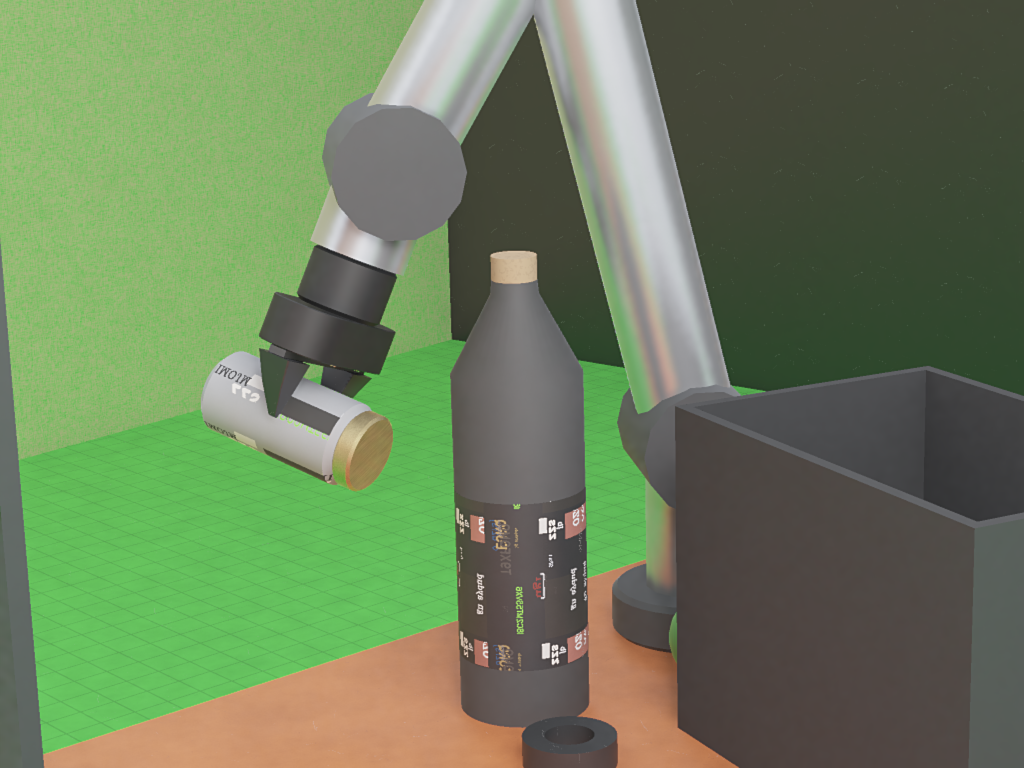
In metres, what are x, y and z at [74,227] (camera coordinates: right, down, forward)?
(-0.885, -0.317, 4.424)

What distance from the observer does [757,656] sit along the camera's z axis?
1.344 m

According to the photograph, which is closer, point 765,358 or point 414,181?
point 414,181

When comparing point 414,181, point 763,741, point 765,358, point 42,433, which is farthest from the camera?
point 765,358

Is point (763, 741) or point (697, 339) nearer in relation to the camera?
point (763, 741)

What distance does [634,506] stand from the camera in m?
3.981

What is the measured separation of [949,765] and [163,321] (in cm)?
361.0

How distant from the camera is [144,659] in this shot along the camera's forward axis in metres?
3.291

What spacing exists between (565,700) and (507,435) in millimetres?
190

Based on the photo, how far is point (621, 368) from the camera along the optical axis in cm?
502.2

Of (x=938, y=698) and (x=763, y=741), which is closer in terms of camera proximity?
(x=938, y=698)

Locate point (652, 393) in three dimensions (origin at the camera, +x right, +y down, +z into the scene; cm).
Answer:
(10.0, 0.7, 155.8)

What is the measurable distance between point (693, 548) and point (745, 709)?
0.352 feet

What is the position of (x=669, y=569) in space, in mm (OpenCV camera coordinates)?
(115, 135, 1590)

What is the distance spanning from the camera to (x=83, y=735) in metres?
3.013

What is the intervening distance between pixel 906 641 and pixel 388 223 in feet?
1.609

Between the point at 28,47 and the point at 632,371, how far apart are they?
2973 mm

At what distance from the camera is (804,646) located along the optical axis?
1.295m

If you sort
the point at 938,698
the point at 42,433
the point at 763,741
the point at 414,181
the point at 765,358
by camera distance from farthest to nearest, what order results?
the point at 765,358 → the point at 42,433 → the point at 414,181 → the point at 763,741 → the point at 938,698

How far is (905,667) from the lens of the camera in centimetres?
120.6

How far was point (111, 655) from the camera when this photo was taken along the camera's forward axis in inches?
130.36

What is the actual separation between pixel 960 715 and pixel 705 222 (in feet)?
12.048

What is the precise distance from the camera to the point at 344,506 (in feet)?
13.215
